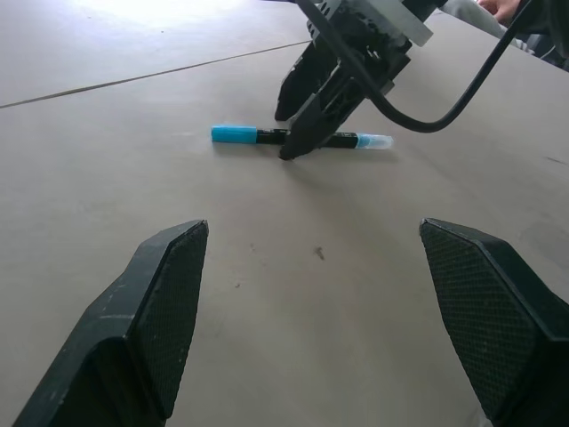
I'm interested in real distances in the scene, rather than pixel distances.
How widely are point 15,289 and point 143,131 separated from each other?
12.9cm

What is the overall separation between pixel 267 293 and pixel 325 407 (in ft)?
0.196

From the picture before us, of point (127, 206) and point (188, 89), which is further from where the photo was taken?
point (188, 89)

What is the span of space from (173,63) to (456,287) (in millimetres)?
308

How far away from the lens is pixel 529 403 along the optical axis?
6.2 cm

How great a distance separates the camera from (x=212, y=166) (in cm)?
23.6

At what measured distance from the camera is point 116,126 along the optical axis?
0.242 metres

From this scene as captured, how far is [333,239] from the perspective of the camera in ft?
0.710

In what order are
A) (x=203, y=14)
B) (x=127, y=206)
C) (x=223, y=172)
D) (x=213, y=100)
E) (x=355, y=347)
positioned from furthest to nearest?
(x=203, y=14), (x=213, y=100), (x=223, y=172), (x=127, y=206), (x=355, y=347)

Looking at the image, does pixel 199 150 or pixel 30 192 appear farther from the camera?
pixel 199 150

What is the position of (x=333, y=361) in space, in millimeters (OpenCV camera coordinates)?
(23, 69, 165)

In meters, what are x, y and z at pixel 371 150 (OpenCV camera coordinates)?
(0.071, -0.053, 0.287)

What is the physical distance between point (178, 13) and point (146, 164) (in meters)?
0.248

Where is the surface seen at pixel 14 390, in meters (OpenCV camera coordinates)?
(-0.102, 0.067, 0.132)

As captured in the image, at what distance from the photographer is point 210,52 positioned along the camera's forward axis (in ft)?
1.107

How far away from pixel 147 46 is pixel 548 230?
37.5cm

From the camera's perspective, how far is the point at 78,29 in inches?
12.48

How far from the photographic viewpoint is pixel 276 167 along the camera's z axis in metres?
0.249

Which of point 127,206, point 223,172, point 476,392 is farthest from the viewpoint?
point 223,172

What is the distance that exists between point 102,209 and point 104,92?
0.390 feet

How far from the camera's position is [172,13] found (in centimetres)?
38.0

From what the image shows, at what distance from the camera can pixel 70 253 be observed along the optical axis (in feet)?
0.573

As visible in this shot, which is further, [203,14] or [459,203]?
[203,14]
